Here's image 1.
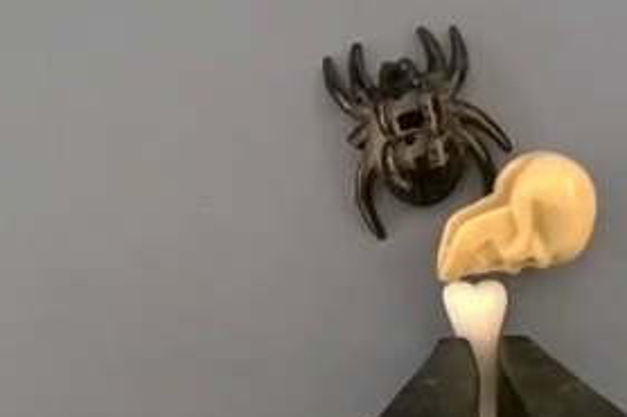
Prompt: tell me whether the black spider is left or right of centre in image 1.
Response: right

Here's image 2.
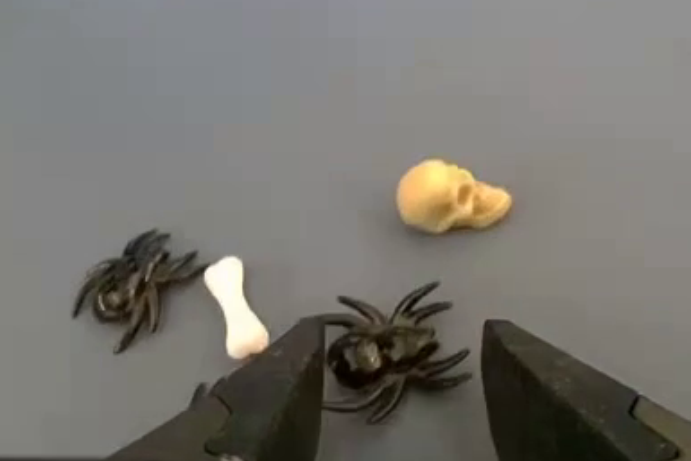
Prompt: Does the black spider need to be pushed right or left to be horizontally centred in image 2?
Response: right

